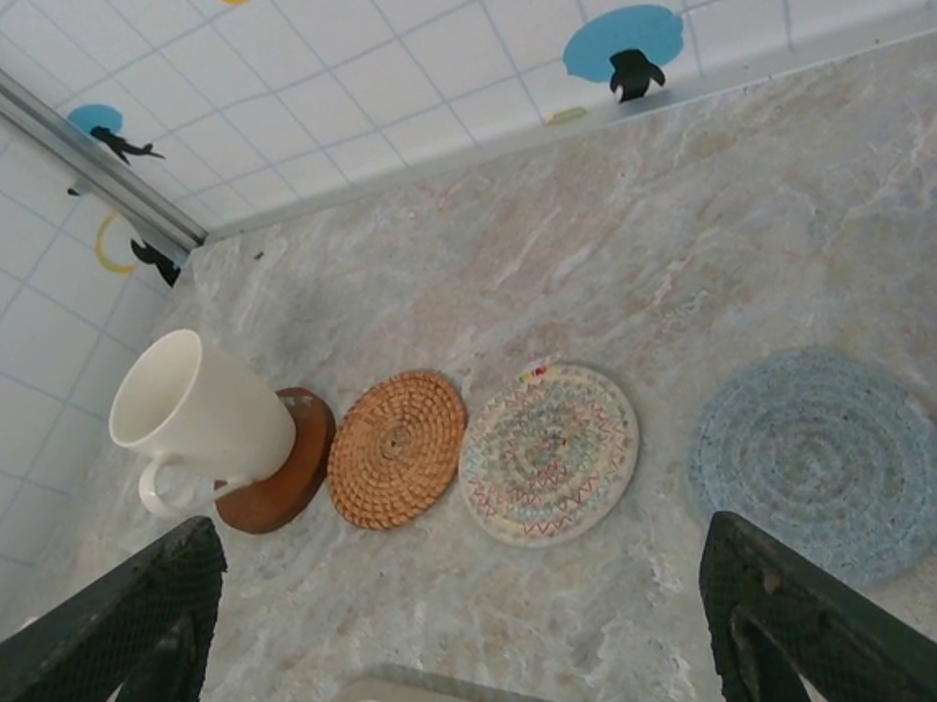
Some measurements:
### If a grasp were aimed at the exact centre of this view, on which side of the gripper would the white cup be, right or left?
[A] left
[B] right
[A]

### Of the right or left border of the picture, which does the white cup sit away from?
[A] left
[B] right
[B]

